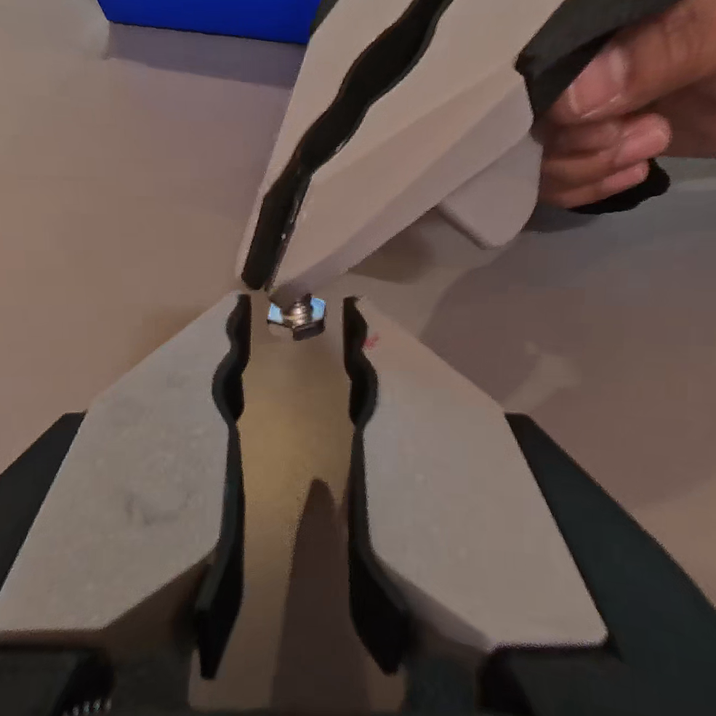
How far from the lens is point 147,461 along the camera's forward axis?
83 mm

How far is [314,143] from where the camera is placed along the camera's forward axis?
131 millimetres

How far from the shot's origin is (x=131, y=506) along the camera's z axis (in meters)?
0.076

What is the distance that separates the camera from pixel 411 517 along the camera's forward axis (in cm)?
7.8

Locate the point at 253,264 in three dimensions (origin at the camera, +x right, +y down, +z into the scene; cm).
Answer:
(-2.5, -2.1, 13.2)

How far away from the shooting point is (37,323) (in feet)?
0.753

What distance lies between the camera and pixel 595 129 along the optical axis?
16.8cm

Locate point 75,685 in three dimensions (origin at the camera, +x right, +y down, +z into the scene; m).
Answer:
(-0.029, 0.033, 0.057)

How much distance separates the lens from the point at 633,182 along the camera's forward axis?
7.78 inches

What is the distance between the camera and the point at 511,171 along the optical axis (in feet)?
0.480

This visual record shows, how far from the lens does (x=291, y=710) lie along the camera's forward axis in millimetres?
158

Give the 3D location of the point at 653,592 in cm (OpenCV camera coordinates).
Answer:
(3.3, 2.7, 7.2)
